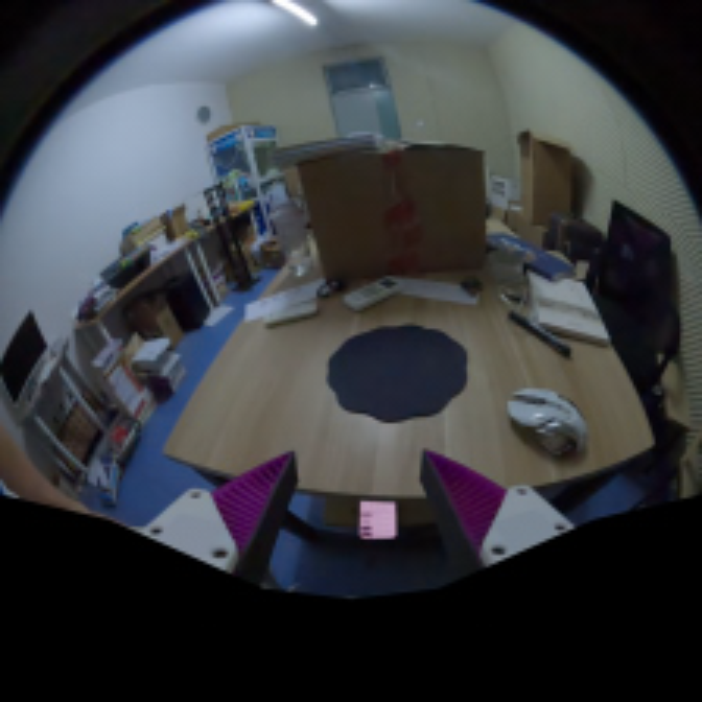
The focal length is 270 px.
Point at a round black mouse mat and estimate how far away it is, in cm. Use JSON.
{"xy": [396, 371], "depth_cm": 40.9}
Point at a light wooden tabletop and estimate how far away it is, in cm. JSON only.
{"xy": [267, 393], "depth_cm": 42.1}
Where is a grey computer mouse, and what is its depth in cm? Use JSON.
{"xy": [546, 415], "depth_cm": 25.6}
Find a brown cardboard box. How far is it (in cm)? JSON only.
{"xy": [390, 214], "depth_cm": 55.1}
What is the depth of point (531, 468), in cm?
24.6
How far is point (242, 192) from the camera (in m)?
2.96
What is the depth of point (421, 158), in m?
0.46
